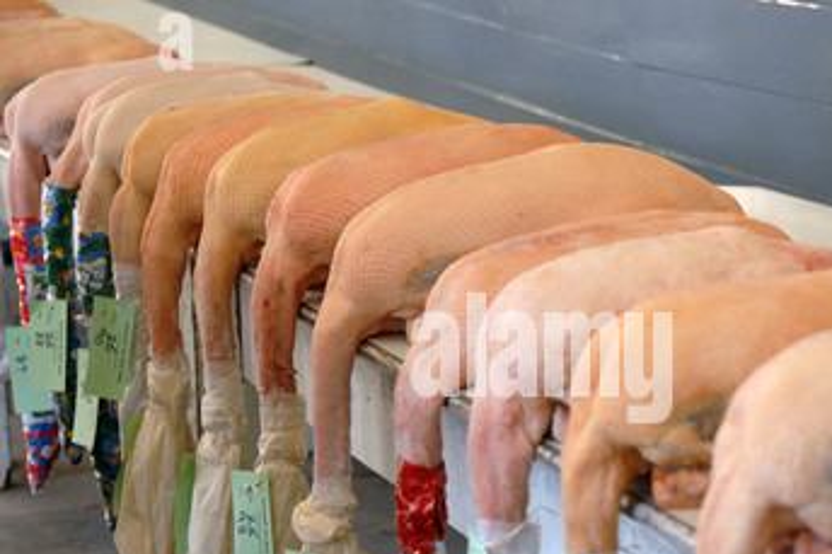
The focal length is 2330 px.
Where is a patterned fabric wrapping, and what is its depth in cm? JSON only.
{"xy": [64, 291], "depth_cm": 252.8}
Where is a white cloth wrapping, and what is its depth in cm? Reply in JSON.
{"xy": [281, 509], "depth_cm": 206.1}
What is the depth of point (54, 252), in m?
2.501
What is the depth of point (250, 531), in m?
2.063
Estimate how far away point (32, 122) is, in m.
2.537
